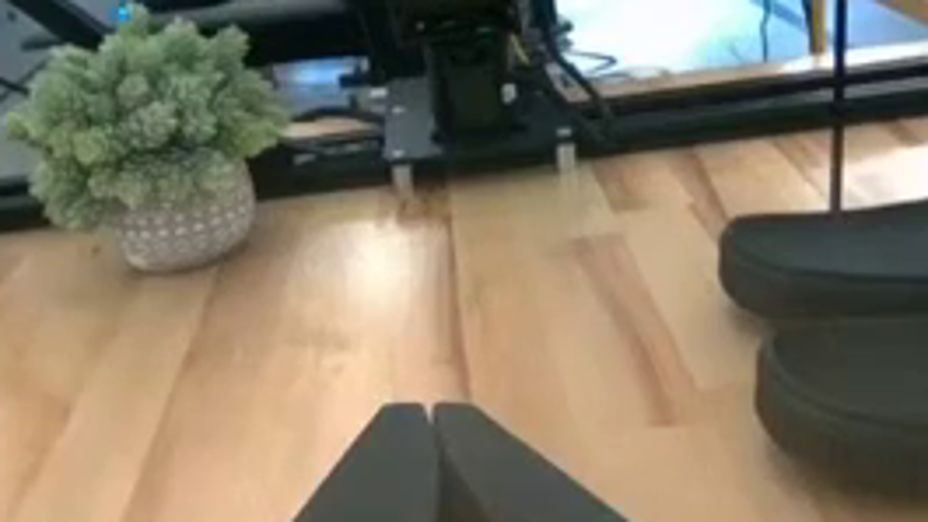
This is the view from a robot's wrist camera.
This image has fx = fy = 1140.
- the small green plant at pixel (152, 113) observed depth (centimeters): 61
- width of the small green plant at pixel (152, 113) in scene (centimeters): 10
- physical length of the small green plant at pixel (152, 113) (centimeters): 14
